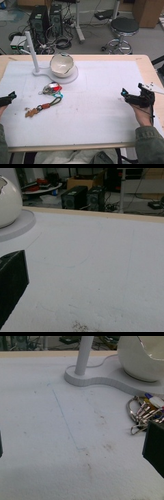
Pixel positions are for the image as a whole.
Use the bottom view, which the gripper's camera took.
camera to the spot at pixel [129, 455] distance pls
20.3 cm
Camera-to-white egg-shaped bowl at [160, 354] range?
34.8 cm
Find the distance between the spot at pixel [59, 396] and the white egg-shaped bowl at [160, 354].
24.4 cm
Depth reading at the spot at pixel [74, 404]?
25.0 cm
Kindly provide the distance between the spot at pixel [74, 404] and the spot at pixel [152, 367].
15.1 cm
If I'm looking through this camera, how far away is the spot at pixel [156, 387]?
31.7 cm
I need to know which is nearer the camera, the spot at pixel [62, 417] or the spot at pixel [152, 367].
the spot at pixel [62, 417]
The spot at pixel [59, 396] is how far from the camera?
25.7 cm
